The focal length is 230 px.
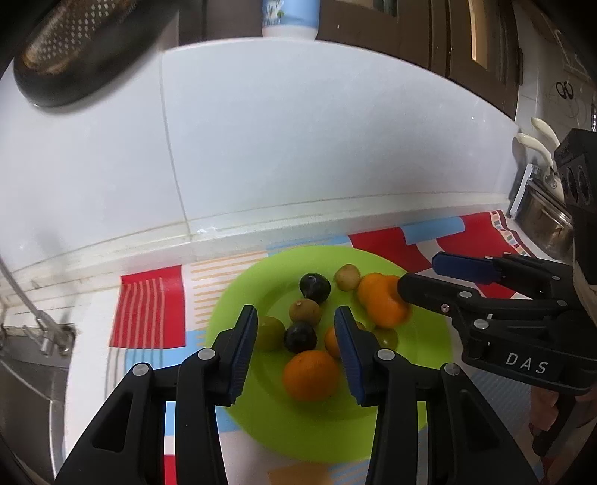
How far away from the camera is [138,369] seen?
0.06 metres

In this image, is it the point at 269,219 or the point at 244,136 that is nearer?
the point at 244,136

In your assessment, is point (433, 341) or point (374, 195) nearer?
point (433, 341)

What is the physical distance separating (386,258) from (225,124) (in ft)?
0.78

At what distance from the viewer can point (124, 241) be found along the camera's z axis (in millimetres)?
217

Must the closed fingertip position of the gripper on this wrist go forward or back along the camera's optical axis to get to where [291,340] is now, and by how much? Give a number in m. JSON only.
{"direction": "forward", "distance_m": 0.036}

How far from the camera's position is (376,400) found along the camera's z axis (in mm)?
66

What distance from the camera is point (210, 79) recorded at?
0.487 ft

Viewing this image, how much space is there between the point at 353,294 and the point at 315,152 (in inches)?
6.05

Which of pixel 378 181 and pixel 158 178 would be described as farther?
pixel 378 181

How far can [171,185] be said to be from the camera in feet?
0.66

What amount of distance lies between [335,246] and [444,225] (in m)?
0.21

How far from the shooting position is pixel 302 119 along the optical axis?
0.20 meters

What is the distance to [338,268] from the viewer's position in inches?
9.65

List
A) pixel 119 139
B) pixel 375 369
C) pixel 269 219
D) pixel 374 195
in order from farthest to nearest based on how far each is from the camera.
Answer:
pixel 374 195 → pixel 269 219 → pixel 119 139 → pixel 375 369

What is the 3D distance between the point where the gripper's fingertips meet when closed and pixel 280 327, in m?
0.06

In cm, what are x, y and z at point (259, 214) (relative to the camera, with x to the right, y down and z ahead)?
(-4.1, -4.4, 25.6)

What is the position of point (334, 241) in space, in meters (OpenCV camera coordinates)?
(0.047, -0.015, 0.276)

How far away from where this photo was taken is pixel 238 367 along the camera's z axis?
0.08 meters

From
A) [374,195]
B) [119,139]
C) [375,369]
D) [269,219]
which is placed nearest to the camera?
[375,369]

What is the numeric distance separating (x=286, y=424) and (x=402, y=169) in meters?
0.31

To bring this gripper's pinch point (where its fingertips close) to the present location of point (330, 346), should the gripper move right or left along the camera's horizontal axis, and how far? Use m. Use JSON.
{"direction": "right", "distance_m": 0.027}

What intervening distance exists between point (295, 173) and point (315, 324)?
0.509ft

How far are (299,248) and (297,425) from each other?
182 millimetres

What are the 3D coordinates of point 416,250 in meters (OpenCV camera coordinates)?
(0.170, -0.004, 0.291)

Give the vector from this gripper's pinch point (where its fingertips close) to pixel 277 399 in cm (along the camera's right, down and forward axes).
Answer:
(-1.3, 7.4, 1.4)

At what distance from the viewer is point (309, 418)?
133 mm
